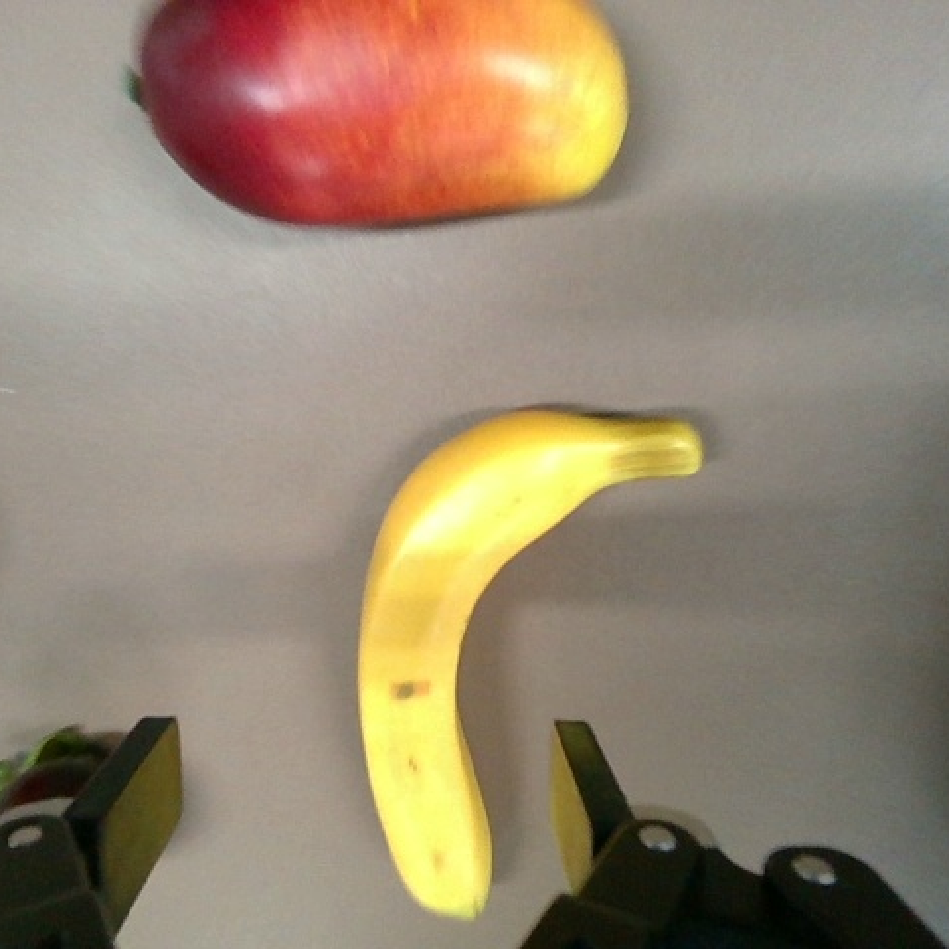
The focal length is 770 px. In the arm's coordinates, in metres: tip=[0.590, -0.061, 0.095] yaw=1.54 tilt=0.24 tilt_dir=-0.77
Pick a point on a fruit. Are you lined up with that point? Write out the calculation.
Fruit: at (311, 109)
Where the gripper would land: (412, 635)
Offset right in the picture: about -0.017 m
Offset up in the picture: about 0.140 m
Picture right, in the arm's axes = (cos(yaw), sin(yaw)) = (cos(1.54), sin(1.54)) = (0.031, 1.000)
Picture up, in the arm's axes = (-sin(yaw), cos(yaw)) = (-1.000, 0.031)
Move = offset right * picture right + offset up * picture up = -0.017 * (0.031, 1.000) + 0.140 * (-1.000, 0.031) = (-0.141, -0.013) m
Goal = tip + move = (0.590, -0.061) + (-0.141, -0.013) = (0.449, -0.074) m
Distance to move = sqrt((-0.141)^2 + (-0.013)^2) = 0.142 m
Lined up (within 0.02 m)? 0.142 >= 0.02, so no
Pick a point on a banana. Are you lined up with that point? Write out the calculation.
Banana: at (517, 473)
Where the gripper would land: (412, 635)
Offset right in the picture: about 0.030 m
Offset up in the picture: about 0.049 m
Picture right, in the arm's axes = (cos(yaw), sin(yaw)) = (cos(1.54), sin(1.54)) = (0.031, 1.000)
Picture up, in the arm's axes = (-sin(yaw), cos(yaw)) = (-1.000, 0.031)
Move = offset right * picture right + offset up * picture up = 0.030 * (0.031, 1.000) + 0.049 * (-1.000, 0.031) = (-0.048, 0.032) m
Goal = tip + move = (0.590, -0.061) + (-0.048, 0.032) = (0.542, -0.029) m
Distance to move = sqrt((-0.048)^2 + 0.032^2) = 0.058 m
Lined up (within 0.02 m)? 0.058 >= 0.02, so no
